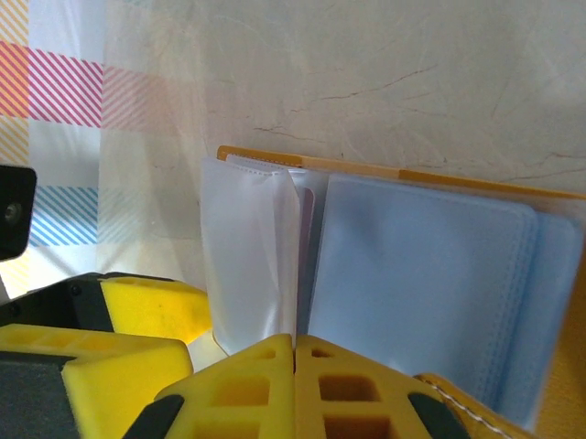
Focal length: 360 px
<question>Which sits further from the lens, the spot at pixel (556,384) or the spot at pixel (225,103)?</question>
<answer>the spot at pixel (225,103)</answer>
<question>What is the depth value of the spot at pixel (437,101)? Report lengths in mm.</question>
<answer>around 94 mm</answer>
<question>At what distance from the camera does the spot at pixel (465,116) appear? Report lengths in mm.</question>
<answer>around 88 mm</answer>
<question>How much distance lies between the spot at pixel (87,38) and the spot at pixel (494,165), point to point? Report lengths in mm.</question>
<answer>around 563 mm</answer>
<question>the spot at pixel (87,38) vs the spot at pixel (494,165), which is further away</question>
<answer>the spot at pixel (87,38)</answer>
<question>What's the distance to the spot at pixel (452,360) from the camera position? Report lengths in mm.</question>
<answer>around 77 mm</answer>
